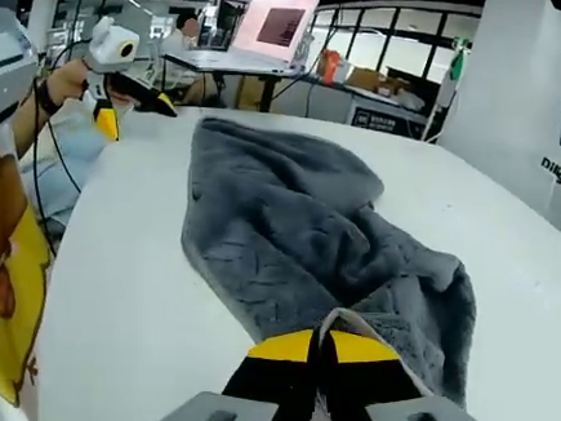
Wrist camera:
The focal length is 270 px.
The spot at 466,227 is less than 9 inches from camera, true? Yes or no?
no
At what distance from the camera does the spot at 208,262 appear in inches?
8.7 inches
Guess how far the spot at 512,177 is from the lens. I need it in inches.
76.3 inches
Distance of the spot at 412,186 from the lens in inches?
20.0 inches
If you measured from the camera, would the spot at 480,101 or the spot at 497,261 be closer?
the spot at 497,261
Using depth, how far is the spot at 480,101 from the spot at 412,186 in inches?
101.5 inches
